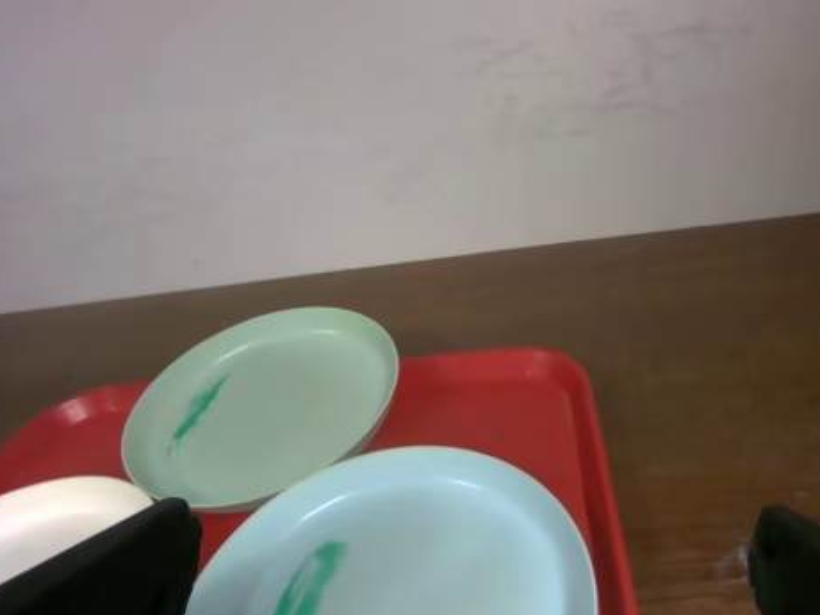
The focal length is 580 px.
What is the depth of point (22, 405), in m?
0.491
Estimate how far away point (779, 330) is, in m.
0.422
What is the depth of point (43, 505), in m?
0.350
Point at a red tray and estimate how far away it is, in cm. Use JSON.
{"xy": [574, 401], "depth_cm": 37.5}
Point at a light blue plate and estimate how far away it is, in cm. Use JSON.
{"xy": [425, 537], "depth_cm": 30.1}
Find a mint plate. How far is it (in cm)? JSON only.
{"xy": [264, 401], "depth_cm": 42.1}
